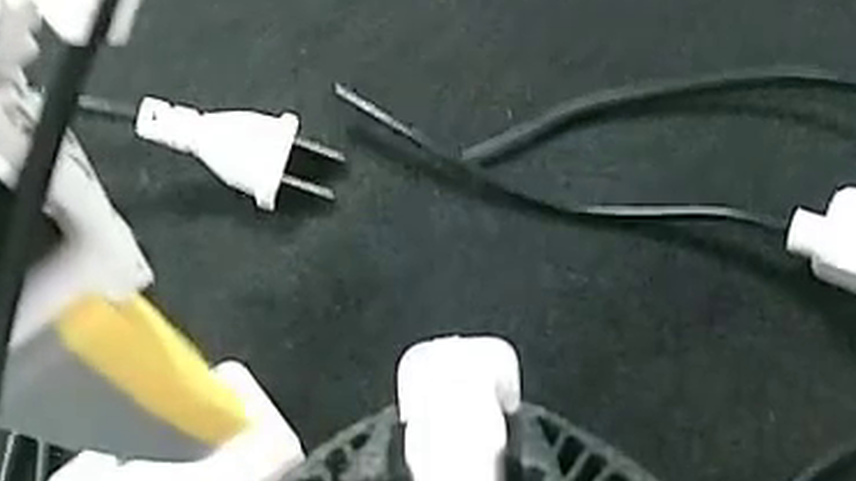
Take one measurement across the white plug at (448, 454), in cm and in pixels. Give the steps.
Actual span ≈ 1.2 cm
Endpoints: (405, 458), (506, 450)
Span in the image = √((506 - 405)² + (458 - 450)²) = 101 px
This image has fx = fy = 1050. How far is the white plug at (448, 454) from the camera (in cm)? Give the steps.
Distance = focal length × actual span / span in the image = 1050 × 1.2 / 101 = 12.5 cm
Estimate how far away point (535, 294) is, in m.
0.265
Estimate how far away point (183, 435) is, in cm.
17.7
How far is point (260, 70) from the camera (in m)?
0.300
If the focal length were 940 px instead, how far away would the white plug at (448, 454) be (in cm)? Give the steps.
Distance = focal length × actual span / span in the image = 940 × 1.2 / 101 = 11.2 cm
